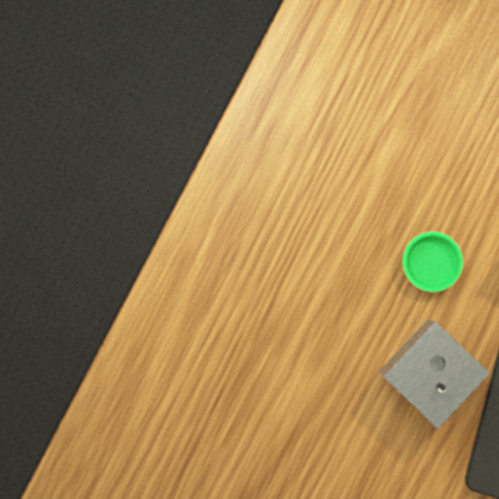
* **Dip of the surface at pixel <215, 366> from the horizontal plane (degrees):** 0 degrees
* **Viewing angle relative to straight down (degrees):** 4 degrees
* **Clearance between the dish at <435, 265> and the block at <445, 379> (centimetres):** 2.8 cm
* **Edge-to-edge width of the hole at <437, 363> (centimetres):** 1.5 cm
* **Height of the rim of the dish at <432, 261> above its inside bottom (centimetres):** 1.2 cm
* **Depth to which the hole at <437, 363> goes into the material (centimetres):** 0.9 cm
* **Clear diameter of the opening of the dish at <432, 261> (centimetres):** 5.2 cm
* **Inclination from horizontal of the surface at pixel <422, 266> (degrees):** 0 degrees
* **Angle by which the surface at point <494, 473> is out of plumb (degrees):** 90 degrees
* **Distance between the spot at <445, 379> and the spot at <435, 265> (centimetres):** 11.6 cm
